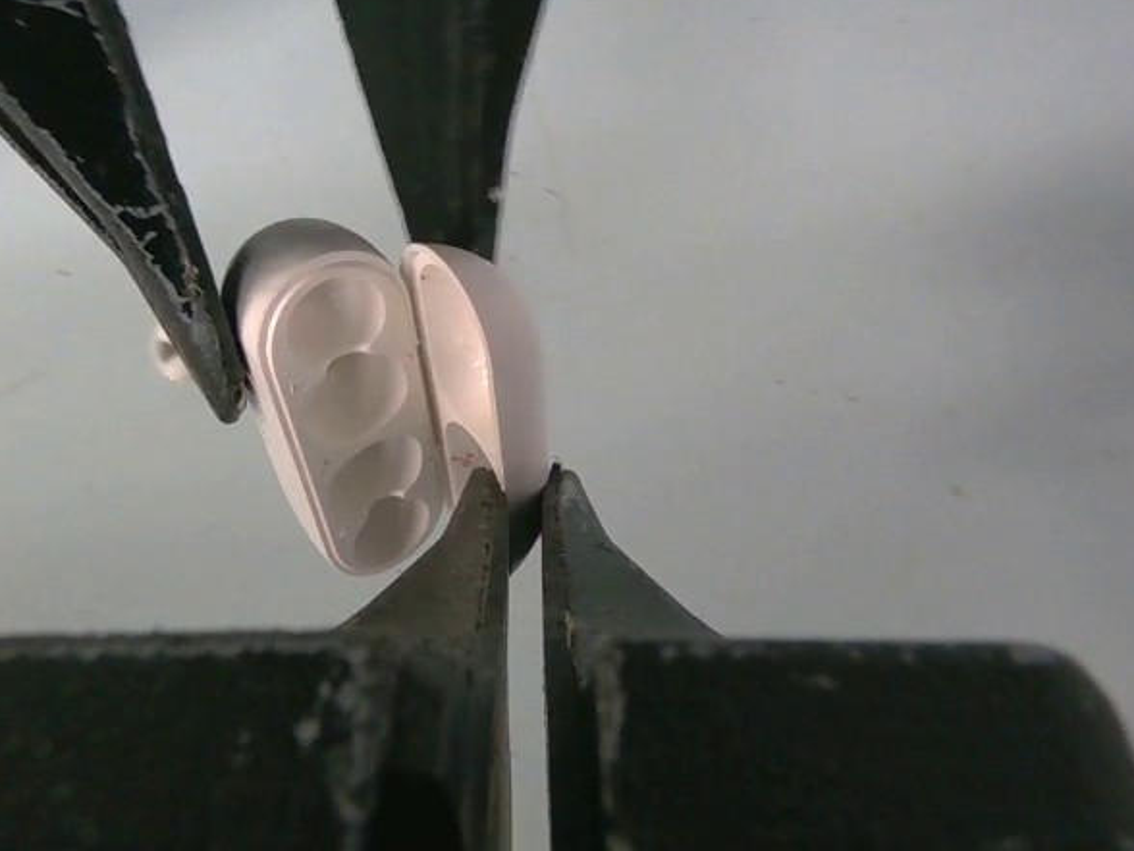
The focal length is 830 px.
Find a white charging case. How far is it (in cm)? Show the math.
Position in the image: (390, 350)
Endpoints: (260, 423), (530, 322)
Apparent span = √((530 - 260)² + (423 - 322)²) = 288 px
Physical span ≈ 4.4 cm
Distance = focal length · physical span / apparent span = 830 · 4.4 / 288 = 12.7 cm
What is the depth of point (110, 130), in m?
0.084
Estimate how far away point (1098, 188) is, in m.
0.369
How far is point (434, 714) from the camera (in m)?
0.040
